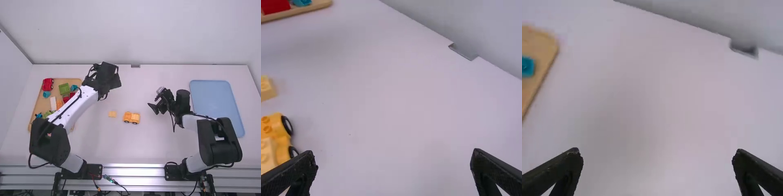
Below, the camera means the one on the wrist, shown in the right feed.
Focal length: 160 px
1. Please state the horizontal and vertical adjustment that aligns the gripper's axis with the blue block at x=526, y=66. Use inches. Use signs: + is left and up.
8.9, 0.1
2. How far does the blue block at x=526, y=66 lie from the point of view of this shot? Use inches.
10.8
